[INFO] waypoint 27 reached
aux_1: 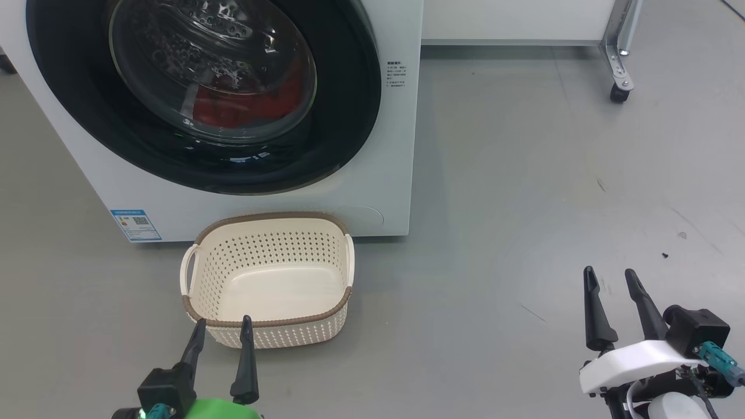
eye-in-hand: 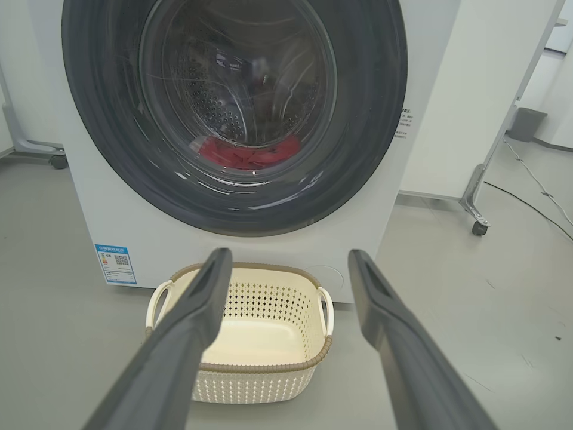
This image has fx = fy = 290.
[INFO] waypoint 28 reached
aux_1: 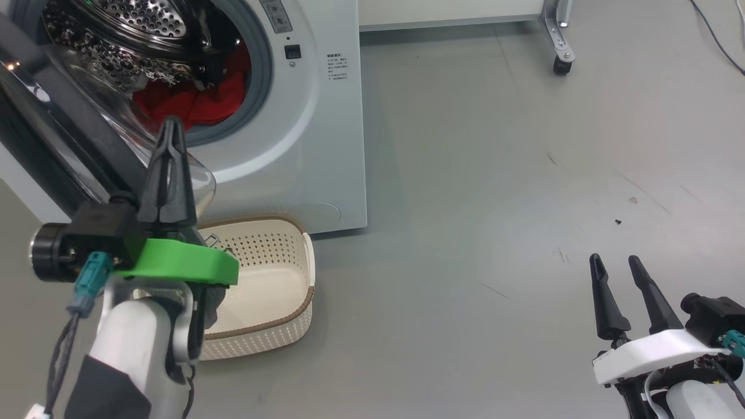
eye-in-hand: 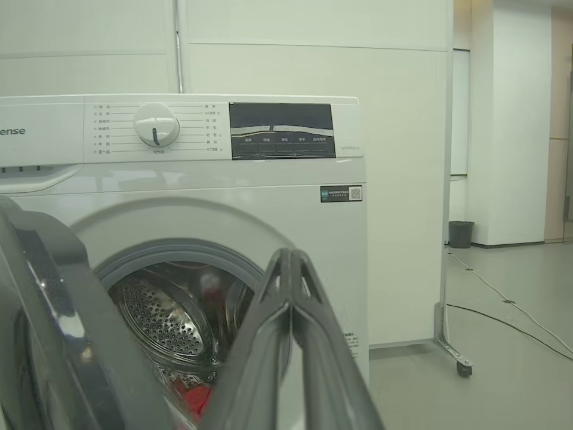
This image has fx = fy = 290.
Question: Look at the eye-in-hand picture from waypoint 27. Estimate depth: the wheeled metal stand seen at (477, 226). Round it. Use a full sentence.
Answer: The wheeled metal stand seen at (477, 226) has a depth from the camera of 113 cm.

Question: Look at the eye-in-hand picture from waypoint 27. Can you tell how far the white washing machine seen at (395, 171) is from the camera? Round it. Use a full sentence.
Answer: The range from the camera to the white washing machine seen at (395, 171) is 51 cm.

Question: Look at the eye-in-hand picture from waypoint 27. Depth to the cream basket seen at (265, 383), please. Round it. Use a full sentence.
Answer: The distance between the lens and the cream basket seen at (265, 383) is 43 cm.

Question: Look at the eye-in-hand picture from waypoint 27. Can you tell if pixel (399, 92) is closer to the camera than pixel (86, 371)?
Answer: Yes

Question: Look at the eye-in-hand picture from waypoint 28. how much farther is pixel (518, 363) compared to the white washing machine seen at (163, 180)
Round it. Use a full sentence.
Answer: Compared with the white washing machine seen at (163, 180), pixel (518, 363) is farther from the lens by 68 cm.

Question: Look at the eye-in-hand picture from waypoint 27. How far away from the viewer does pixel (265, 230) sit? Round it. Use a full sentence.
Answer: Pixel (265, 230) sits 52 cm from the camera.

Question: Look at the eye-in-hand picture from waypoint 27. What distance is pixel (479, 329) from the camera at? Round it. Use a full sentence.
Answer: By my estimate, pixel (479, 329) is 71 cm from the camera.

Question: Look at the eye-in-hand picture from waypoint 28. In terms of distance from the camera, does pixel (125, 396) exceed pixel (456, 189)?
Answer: No

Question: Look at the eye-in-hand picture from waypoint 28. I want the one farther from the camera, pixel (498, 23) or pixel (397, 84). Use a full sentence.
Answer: Of pixel (498, 23) and pixel (397, 84), the more distant from the viewpoint is pixel (498, 23).

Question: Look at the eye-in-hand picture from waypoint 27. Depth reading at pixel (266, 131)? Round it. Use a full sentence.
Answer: The distance between the lens and pixel (266, 131) is 53 cm.

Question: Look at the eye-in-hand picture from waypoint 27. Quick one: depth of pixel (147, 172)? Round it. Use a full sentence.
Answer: The distance from the camera to pixel (147, 172) is 49 cm.

